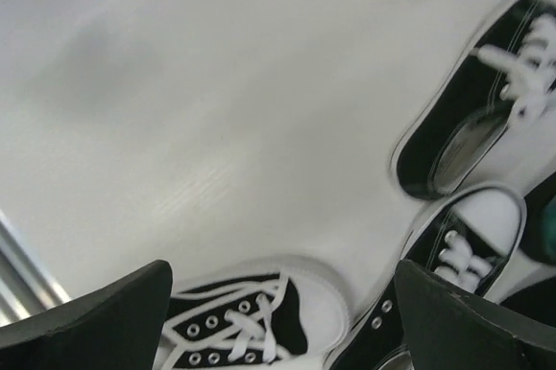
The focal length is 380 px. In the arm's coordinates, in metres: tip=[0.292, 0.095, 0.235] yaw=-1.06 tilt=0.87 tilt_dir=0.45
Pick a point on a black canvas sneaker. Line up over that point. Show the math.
Black canvas sneaker: at (274, 310)
Where the gripper would land: (269, 239)
Offset right in the picture ≈ 0.004 m
Offset up in the picture ≈ -0.057 m
Picture right, in the arm's axes = (cos(yaw), sin(yaw)) = (cos(-1.06), sin(-1.06)) = (0.489, -0.872)
Picture up, in the arm's axes = (-sin(yaw), cos(yaw)) = (0.872, 0.489)
Move = offset right · picture right + offset up · picture up = 0.004 · (0.489, -0.872) + (-0.057) · (0.872, 0.489) = (-0.048, -0.031) m
New position = tip + move = (0.292, 0.095) + (-0.048, -0.031) = (0.244, 0.064) m
Distance to move = √((-0.048)² + (-0.031)²) = 0.057 m
Lined up to begin with (within 0.02 m)? 0.057 ≥ 0.02, so no
